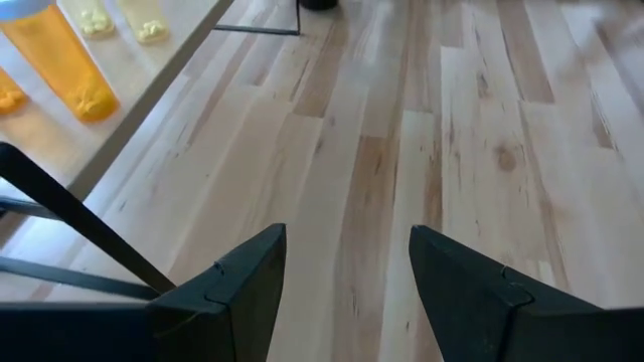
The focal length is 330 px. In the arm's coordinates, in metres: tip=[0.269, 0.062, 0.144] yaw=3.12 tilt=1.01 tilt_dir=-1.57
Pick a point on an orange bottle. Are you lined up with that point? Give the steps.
Orange bottle: at (34, 25)
Spot straight below the gripper: (346, 347)
Gap right in the image ≈ -0.136 m
Gap up in the image ≈ 0.089 m
Image right, in the arm's axes = (cos(yaw), sin(yaw)) = (cos(3.12), sin(3.12)) = (-1.000, 0.022)
Image up, in the arm's axes = (-sin(yaw), cos(yaw)) = (-0.022, -1.000)
Move = gap right × image right + gap up × image up = -0.136 × (-1.000, 0.022) + 0.089 × (-0.022, -1.000) = (0.134, -0.092) m
Target = tip + move = (0.269, 0.062) + (0.134, -0.092) = (0.403, -0.030) m
Distance to move = √(0.134² + (-0.092)²) = 0.163 m
Lined up (within 0.02 m)? 0.163 ≥ 0.02, so no
